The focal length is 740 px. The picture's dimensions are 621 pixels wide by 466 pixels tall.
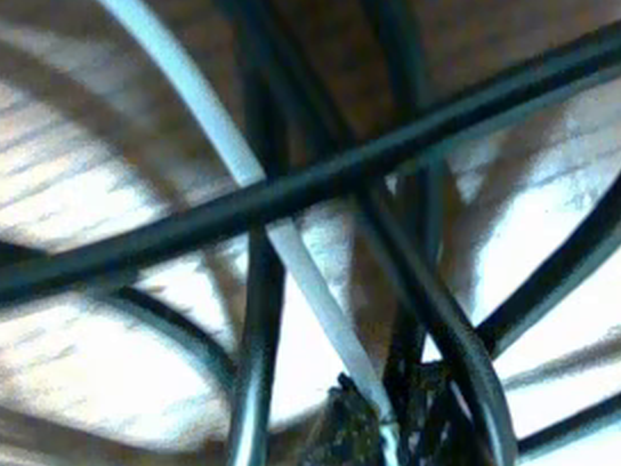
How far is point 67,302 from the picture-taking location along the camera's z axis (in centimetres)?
10.8

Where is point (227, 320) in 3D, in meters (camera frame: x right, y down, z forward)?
(-0.011, 0.012, 0.107)

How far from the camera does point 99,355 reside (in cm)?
11.4

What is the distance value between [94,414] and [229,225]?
0.049 metres

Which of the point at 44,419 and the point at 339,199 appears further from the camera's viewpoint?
the point at 44,419

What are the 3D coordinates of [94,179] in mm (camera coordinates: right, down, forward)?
(-27, -7, 95)

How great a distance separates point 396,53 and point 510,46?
1.3 cm

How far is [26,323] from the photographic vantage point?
111 millimetres

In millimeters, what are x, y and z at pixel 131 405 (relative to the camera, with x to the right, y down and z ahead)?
(-27, 26, 119)

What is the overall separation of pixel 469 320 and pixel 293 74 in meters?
0.039

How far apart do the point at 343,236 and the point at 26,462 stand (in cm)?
7.2

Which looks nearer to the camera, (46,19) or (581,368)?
(46,19)

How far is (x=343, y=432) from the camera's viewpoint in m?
0.086

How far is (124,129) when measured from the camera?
91 millimetres

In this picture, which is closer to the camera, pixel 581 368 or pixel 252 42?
pixel 252 42

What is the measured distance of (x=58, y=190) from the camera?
0.318 ft

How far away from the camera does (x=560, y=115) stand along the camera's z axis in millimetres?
84

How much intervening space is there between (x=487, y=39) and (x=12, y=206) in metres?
0.064

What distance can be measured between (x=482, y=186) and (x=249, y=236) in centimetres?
3.0

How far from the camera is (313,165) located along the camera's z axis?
85 millimetres

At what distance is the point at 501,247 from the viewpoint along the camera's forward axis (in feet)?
0.315
